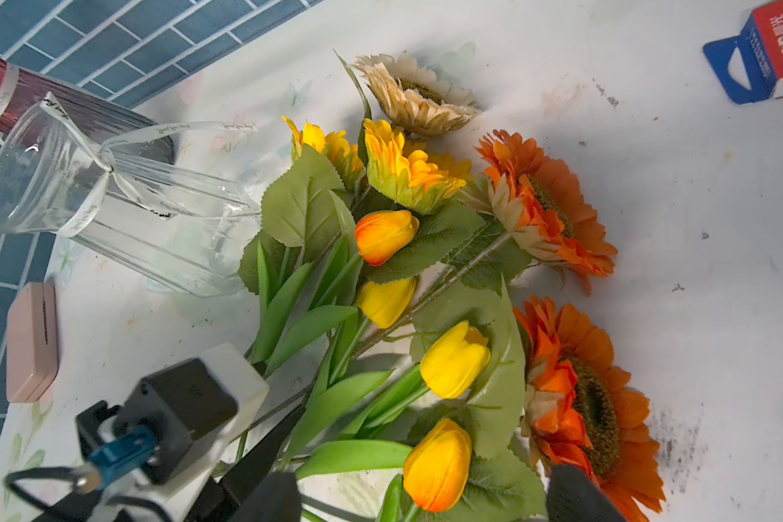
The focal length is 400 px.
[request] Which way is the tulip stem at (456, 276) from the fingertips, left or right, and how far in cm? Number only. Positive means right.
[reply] 2.8
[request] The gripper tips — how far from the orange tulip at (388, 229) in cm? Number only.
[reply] 18.6
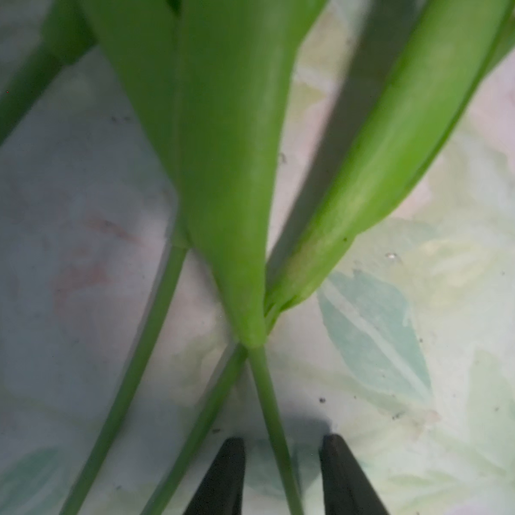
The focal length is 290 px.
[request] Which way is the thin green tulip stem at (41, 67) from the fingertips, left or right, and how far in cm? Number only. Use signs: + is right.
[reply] -5.7
